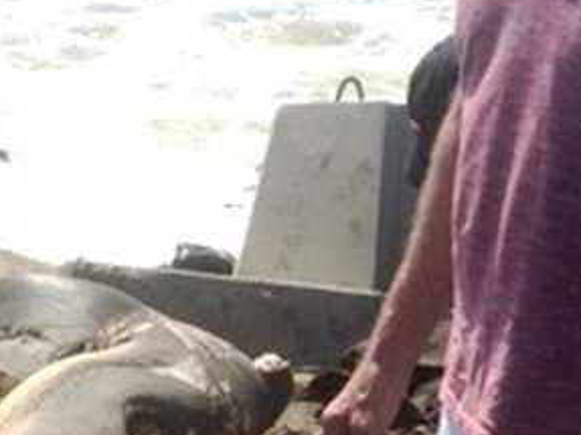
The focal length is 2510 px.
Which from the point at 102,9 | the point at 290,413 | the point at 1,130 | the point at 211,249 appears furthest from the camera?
the point at 102,9

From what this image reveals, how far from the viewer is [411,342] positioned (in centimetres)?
319

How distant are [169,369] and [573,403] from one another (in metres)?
4.45

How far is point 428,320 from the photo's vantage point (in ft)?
10.5

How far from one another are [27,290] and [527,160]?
18.7 ft

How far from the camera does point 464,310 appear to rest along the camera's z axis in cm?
287

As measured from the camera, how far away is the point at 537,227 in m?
2.70

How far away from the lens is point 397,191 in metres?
8.40

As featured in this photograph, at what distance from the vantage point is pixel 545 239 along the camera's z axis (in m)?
2.69

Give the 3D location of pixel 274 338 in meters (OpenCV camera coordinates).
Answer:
(-0.05, 0.41, 8.46)

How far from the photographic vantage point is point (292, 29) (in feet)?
54.7

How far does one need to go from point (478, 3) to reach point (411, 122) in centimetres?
479

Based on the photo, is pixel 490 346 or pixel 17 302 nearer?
pixel 490 346

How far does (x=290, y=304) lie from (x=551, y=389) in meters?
5.73

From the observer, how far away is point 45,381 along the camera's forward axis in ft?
21.4

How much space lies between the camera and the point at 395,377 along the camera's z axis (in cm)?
322

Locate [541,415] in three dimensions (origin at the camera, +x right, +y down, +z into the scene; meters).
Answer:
(0.27, 0.21, 2.72)

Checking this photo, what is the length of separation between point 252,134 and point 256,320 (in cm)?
488

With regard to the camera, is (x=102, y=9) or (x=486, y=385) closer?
(x=486, y=385)

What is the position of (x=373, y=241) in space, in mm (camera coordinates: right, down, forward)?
(279, 81, 8447)

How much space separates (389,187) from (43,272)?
1339 mm

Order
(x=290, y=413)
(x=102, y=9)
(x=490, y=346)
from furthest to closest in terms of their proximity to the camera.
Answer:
(x=102, y=9) → (x=290, y=413) → (x=490, y=346)

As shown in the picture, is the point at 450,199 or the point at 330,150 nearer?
the point at 450,199
